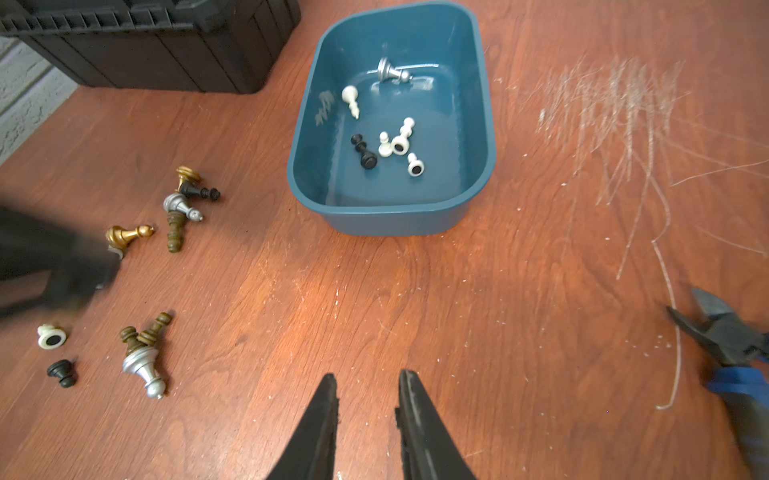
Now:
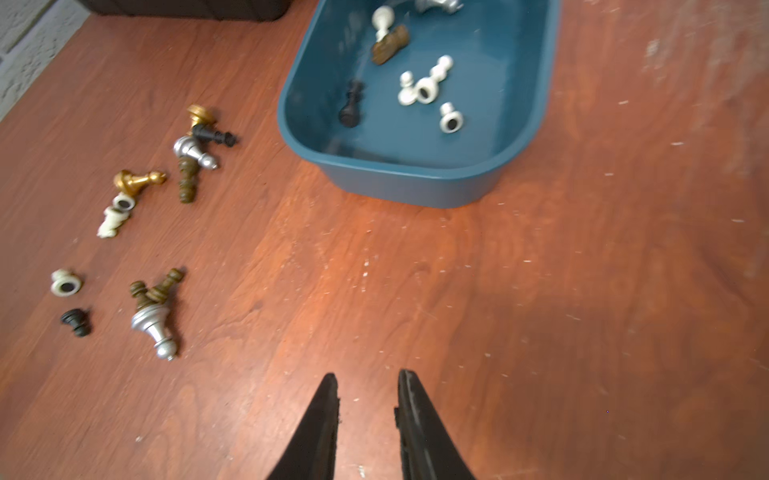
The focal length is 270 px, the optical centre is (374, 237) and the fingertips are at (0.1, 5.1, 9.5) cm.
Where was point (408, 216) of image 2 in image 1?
[370, 251]
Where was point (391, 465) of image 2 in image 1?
[364, 468]
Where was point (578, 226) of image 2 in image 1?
[500, 250]
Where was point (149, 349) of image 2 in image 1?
[137, 391]
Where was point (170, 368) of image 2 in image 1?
[158, 406]
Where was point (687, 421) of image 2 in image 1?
[586, 394]
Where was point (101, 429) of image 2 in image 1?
[87, 476]
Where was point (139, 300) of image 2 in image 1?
[130, 344]
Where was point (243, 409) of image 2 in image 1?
[230, 436]
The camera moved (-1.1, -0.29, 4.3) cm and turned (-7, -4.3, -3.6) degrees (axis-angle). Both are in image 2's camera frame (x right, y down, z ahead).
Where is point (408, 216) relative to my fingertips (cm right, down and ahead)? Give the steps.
In image 1: (370, 251)
Lens distortion: small
Without the rotation = (370, 251) rotated by (7, 4.3, 3.6) degrees = (390, 218)
Parallax in x = 390 - 408 = -18 px
Pixels from centre = 390 - 374 = 16 px
Depth = (focal length * move right - pixels from centre * move ahead) / parallax = (270 * (-1.1) - 16 * 4.3) / (-18) = (-297 - 68.8) / (-18) = -365.8 / (-18) = 20.3 cm
Right of the camera = (x - centre x) * depth / focal length = (408 - 374) * 20.3 / 270 = 2.6 cm
Down from the camera = (y - centre y) * depth / focal length = (216 - 237) * 20.3 / 270 = -1.6 cm
From the fingertips = (right, down, depth) - fingertips = (2.6, -1.6, 20.3) - (0.1, 5.1, 9.5) = (2.5, -6.7, 10.8) cm
Between the fingers? no
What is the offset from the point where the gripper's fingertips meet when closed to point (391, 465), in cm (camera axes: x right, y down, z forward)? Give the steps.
In image 1: (364, 468)
Lens distortion: small
Without the rotation = (364, 468) rotated by (7, 4.3, 3.6) degrees = (372, 415)
Parallax in y = 415 - 465 = -50 px
Pixels from centre = 415 - 237 = 178 px
Depth = (focal length * move down - pixels from centre * move ahead) / parallax = (270 * (-0.29) - 178 * 4.3) / (-50) = (-78.3 - 765.4) / (-50) = -843.7 / (-50) = 16.9 cm
Right of the camera ≈ 1.1 cm
Down from the camera ≈ 13.4 cm
From the fingertips = (right, down, depth) - fingertips = (1.1, 13.4, 16.9) - (0.1, 5.1, 9.5) = (1.0, 8.3, 7.4) cm
Between the fingers? no
